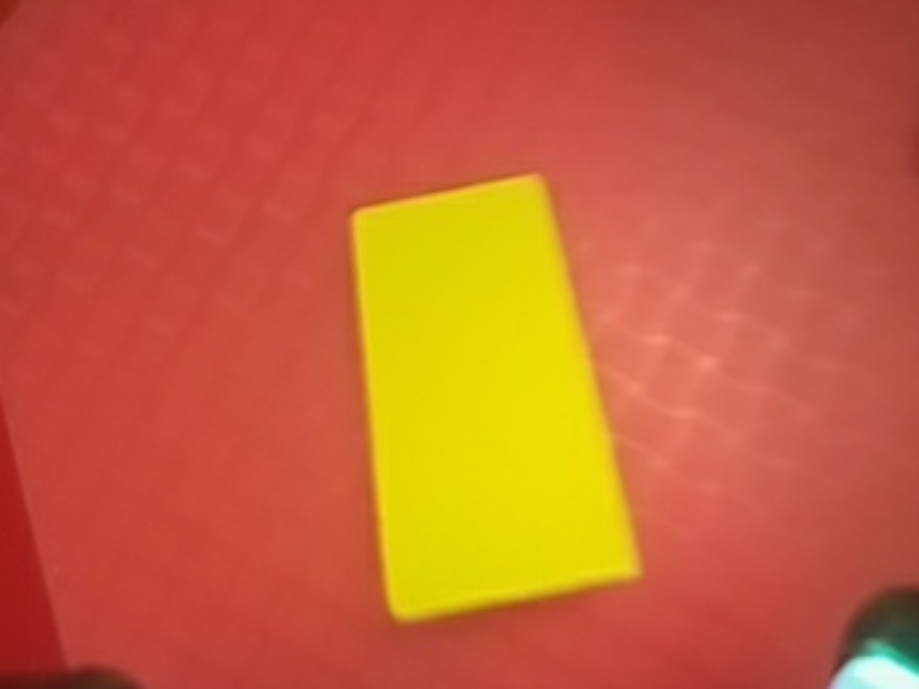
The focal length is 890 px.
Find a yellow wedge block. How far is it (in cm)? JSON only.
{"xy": [483, 398], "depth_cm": 11.5}
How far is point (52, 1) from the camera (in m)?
0.142
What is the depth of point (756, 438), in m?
0.130
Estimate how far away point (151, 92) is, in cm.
14.0
